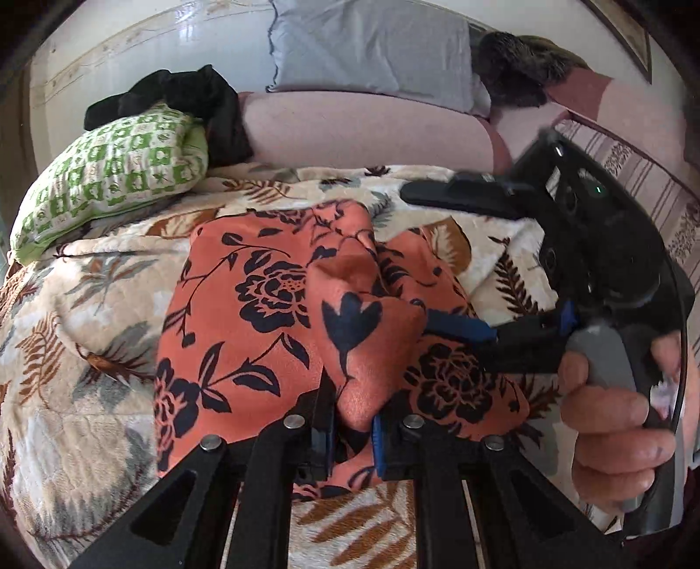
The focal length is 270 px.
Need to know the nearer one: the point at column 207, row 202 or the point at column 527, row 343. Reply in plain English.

Between the point at column 207, row 202 and the point at column 527, row 343, the one that comes first in depth is the point at column 527, row 343.

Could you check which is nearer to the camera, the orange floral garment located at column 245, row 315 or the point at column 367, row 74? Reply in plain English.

Comparing the orange floral garment located at column 245, row 315 and the point at column 367, row 74, the smaller distance from the camera belongs to the orange floral garment located at column 245, row 315.

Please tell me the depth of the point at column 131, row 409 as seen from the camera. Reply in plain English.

The distance between the camera and the point at column 131, row 409 comes out to 15.5 centimetres.

